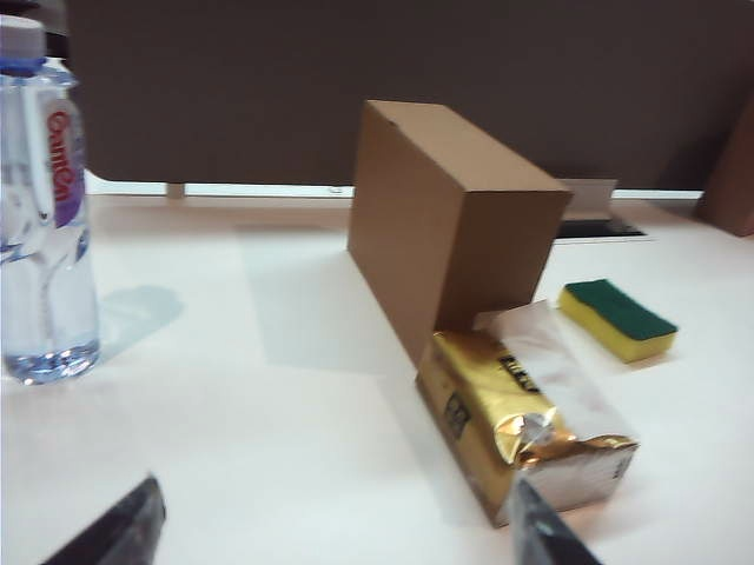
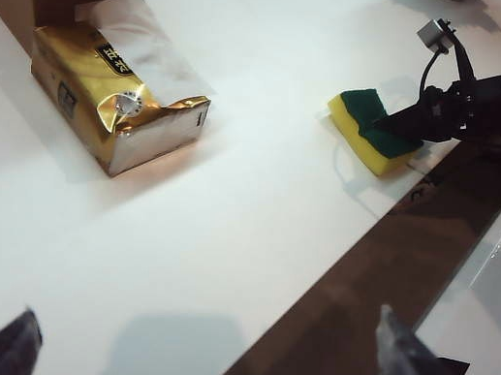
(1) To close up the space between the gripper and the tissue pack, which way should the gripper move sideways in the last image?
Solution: left
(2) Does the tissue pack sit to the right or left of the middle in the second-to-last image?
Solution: right
